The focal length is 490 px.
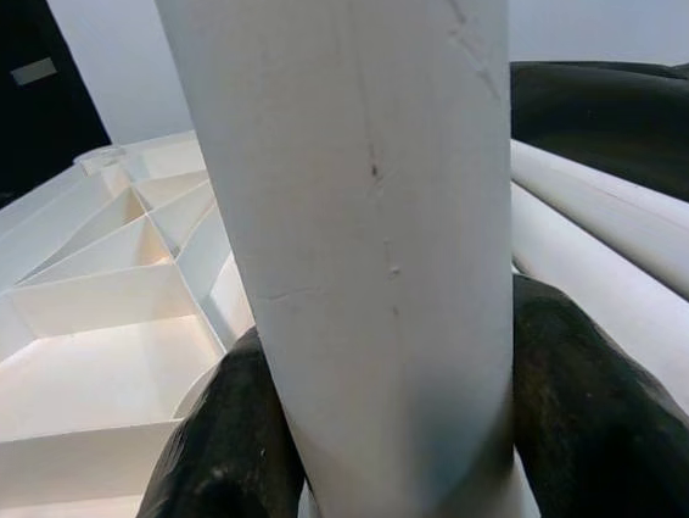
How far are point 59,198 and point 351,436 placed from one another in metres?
0.429

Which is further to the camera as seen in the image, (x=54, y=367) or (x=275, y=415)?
(x=54, y=367)

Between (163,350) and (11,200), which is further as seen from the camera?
(11,200)

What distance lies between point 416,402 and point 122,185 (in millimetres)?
458

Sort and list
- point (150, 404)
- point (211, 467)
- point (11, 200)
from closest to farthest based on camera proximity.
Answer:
point (211, 467) → point (150, 404) → point (11, 200)

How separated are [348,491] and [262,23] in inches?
2.35

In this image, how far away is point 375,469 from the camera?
0.065 metres

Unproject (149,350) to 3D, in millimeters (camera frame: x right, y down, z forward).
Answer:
(-94, 44, 236)

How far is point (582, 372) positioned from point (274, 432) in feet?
0.131

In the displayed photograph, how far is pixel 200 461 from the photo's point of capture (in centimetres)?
5.8

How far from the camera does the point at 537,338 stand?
0.218 ft

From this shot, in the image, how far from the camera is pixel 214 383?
68 millimetres

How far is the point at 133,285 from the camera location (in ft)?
0.851

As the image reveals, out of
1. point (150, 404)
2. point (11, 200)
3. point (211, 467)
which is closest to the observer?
point (211, 467)

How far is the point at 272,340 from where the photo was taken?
0.063 metres

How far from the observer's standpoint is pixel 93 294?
26.2 centimetres

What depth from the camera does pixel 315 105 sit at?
2.01 inches

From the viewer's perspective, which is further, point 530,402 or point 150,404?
point 150,404

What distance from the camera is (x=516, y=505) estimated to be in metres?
0.074

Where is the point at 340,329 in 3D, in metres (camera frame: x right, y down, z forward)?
(0.000, 0.008, 0.057)

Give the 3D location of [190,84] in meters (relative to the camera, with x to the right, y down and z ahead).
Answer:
(-0.017, -0.020, 0.056)

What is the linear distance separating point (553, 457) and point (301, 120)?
0.052 meters
